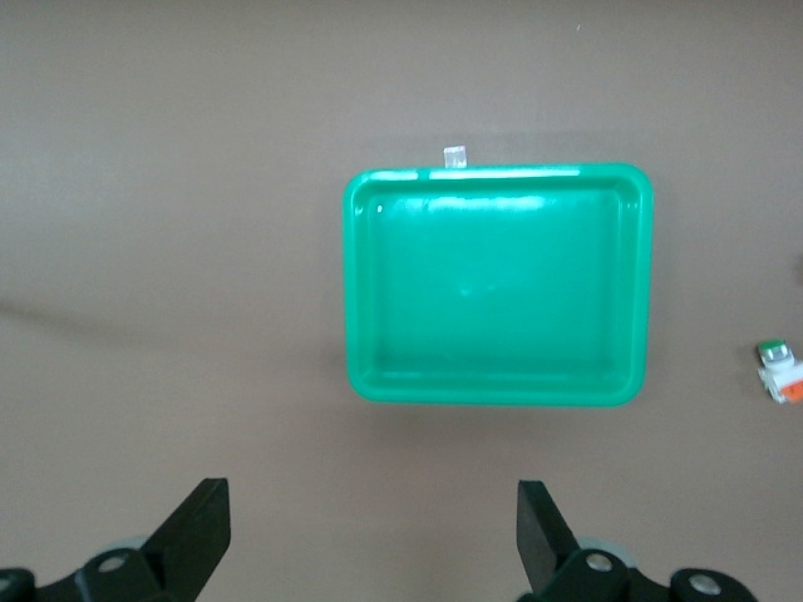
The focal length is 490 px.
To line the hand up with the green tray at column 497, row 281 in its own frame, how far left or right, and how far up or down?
right: 11.6 centimetres, then up: 5.6 centimetres
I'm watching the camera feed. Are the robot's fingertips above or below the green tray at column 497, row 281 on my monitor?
below
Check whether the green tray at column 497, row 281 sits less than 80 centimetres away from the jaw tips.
yes
